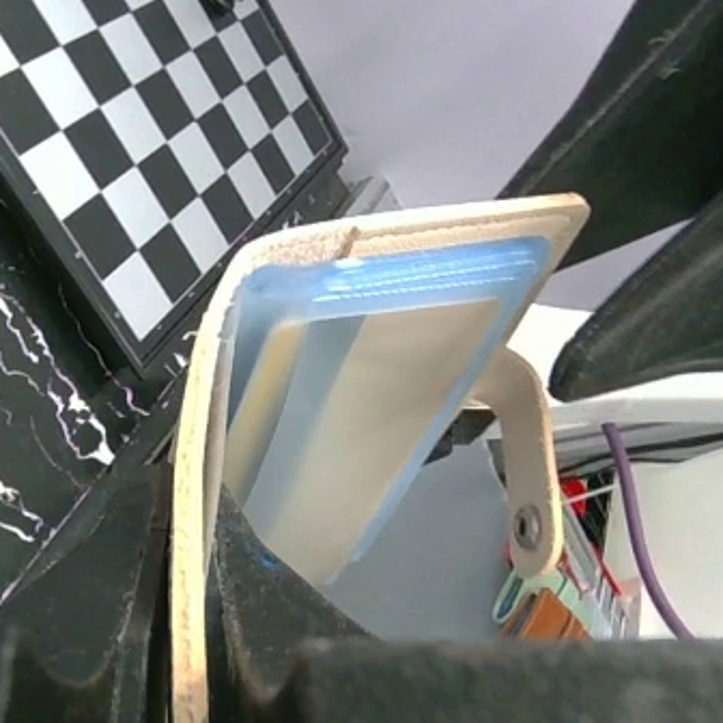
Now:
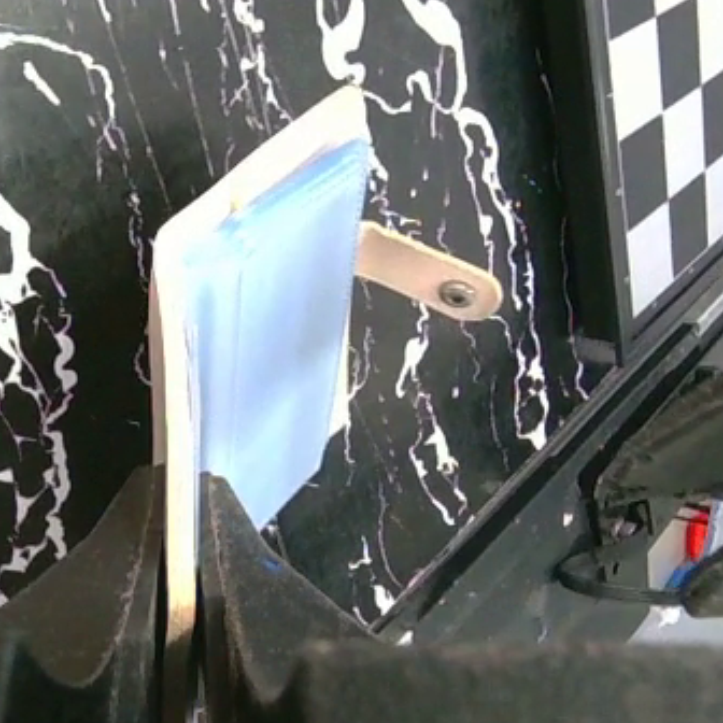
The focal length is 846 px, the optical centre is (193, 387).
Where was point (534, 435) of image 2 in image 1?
[98, 454]
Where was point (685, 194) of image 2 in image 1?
[155, 242]
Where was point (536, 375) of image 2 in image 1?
[79, 407]
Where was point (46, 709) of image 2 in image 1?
on the gripper
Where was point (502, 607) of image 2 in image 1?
hidden
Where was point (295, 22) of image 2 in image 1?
out of view
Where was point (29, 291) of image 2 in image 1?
out of view
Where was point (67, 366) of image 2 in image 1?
out of view
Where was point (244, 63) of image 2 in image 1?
out of view
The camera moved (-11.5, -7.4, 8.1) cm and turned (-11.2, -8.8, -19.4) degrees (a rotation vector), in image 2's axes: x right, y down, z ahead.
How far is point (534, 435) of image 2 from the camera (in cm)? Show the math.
In image 1: (98, 454)
Lens distortion: small
With the camera's turn undone = (98, 454) rotated by (11.2, 8.8, 19.4) degrees = (237, 277)
Parallax in x = 237 - 534 = -297 px
Pixels from centre = 237 - 193 = 44 px
Depth = (focal length * move right - pixels from centre * move ahead) / parallax = (846 * (-11.5) - 44 * 8.1) / (-297) = (-9729 - 356.4) / (-297) = -10085.4 / (-297) = 34.0 cm
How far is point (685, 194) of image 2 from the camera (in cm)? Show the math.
In image 1: (155, 242)
Lens distortion: small
With the camera's turn undone = (155, 242) rotated by (11.2, 8.8, 19.4) degrees = (368, 82)
Parallax in x = 368 - 685 = -317 px
Pixels from centre = 368 - 193 = 175 px
Depth = (focal length * move right - pixels from centre * move ahead) / parallax = (846 * (-11.5) - 175 * 8.1) / (-317) = (-9729 - 1417.5) / (-317) = -11146.5 / (-317) = 35.2 cm
